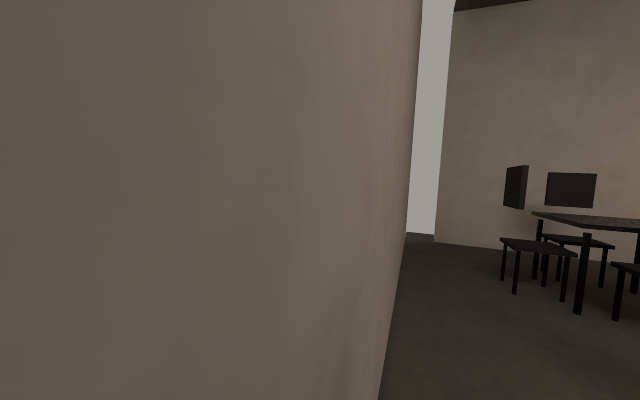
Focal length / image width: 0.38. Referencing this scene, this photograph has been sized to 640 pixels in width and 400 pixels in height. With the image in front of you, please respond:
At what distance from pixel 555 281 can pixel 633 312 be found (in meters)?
0.69

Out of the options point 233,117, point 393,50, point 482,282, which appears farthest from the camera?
point 482,282

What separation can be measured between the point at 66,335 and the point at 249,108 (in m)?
0.12

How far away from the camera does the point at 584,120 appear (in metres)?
3.93

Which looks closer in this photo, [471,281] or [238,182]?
[238,182]

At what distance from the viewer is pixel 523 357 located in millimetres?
1620

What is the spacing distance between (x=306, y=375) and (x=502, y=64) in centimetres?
548.6

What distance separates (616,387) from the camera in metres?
1.41

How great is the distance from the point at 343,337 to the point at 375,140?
41.3 cm

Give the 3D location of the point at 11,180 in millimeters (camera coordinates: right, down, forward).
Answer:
(-75, -5, 64)

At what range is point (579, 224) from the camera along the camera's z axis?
2.17 meters

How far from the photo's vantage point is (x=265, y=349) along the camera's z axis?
189mm

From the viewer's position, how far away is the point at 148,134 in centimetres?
9.5

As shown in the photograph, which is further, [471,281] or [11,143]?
[471,281]

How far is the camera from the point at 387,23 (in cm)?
65.0

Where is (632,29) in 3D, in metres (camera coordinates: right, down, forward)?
(4.407, -2.405, 3.691)

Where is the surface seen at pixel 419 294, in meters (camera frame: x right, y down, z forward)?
(0.937, 0.890, 2.466)

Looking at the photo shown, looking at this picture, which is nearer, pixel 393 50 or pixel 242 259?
pixel 242 259

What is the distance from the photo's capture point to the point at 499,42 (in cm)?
422.8

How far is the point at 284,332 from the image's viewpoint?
21.7cm

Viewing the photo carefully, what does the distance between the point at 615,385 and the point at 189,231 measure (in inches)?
91.97

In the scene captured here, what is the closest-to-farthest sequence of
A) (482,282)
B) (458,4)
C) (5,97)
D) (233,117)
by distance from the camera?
1. (5,97)
2. (233,117)
3. (482,282)
4. (458,4)

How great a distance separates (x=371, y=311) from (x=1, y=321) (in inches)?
31.60
